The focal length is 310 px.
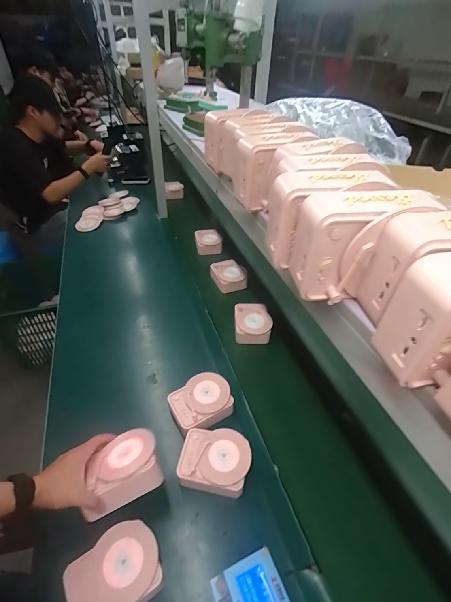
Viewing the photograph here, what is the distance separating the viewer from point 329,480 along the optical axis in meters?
0.778

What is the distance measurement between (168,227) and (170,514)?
118.4 centimetres

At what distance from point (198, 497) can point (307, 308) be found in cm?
45.9

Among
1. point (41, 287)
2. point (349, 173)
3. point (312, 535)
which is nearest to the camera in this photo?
point (349, 173)

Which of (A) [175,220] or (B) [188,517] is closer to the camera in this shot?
(B) [188,517]

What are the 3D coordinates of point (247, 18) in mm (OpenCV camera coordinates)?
(50, -637, 697)

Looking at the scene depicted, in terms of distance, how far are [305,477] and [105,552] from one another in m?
0.524

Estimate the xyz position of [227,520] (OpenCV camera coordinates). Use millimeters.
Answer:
(4, 395, 556)

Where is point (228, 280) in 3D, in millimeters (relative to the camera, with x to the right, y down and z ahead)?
(10, -71, 1047)

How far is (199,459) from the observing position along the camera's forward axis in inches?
22.93

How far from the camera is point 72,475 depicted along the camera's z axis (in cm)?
47.5

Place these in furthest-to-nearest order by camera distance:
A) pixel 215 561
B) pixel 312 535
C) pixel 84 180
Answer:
pixel 84 180 → pixel 312 535 → pixel 215 561

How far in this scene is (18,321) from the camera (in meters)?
1.470

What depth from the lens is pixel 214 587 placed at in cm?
46.4

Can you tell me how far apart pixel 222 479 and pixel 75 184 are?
1658 mm

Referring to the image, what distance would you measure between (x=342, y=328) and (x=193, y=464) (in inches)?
16.31

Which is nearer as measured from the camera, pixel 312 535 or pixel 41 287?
pixel 312 535

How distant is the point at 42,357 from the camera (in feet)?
5.500

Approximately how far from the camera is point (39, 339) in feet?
5.287

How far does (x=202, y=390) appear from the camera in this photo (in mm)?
695

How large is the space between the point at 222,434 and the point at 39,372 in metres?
1.427

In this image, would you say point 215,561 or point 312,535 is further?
point 312,535

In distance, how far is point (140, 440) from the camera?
53.9cm
